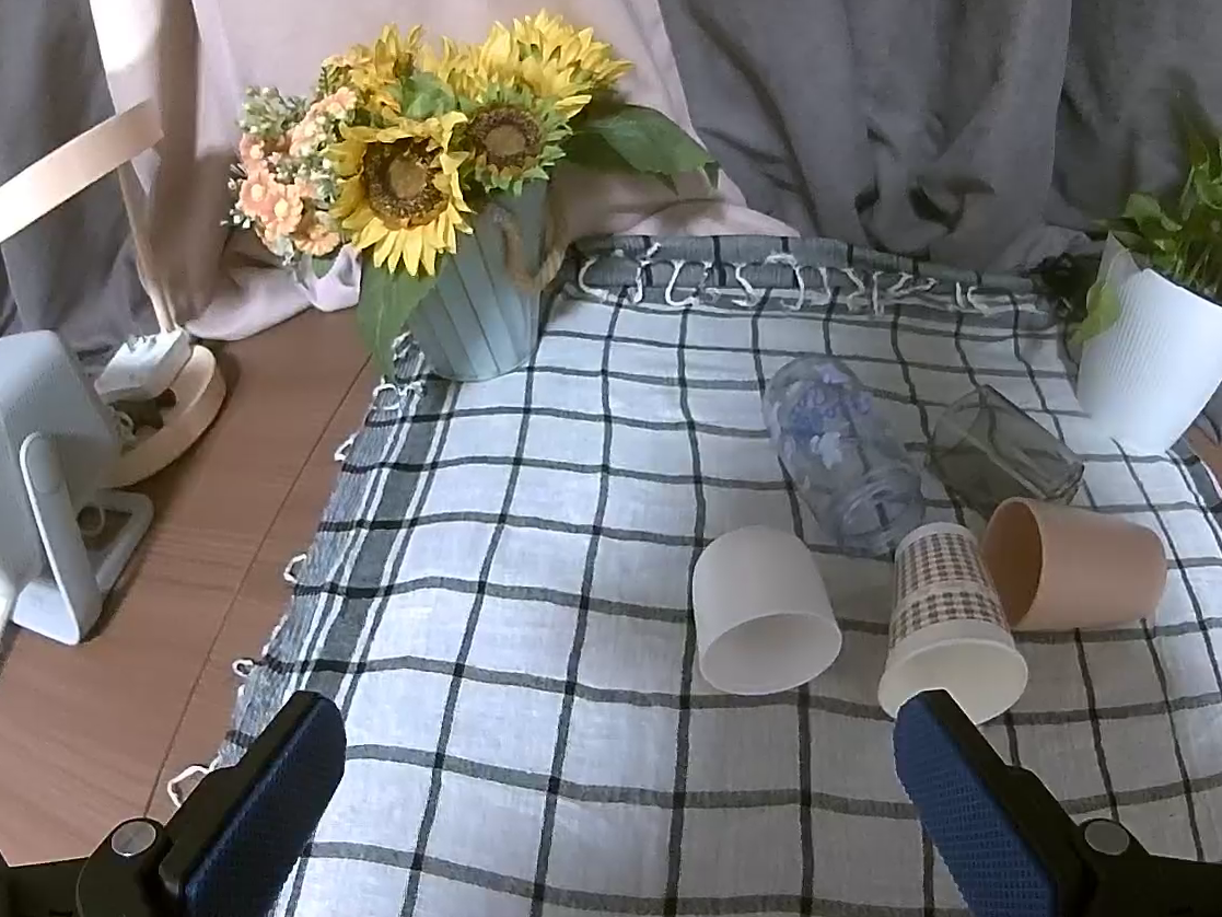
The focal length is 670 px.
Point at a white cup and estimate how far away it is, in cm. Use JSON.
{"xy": [764, 614], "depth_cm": 28.6}
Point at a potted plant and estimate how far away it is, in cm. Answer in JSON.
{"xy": [1152, 258], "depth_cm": 33.6}
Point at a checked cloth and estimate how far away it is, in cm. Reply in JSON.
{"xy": [581, 881], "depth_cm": 26.9}
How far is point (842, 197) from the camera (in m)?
0.514
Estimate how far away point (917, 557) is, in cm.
32.5
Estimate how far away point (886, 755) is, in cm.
29.9
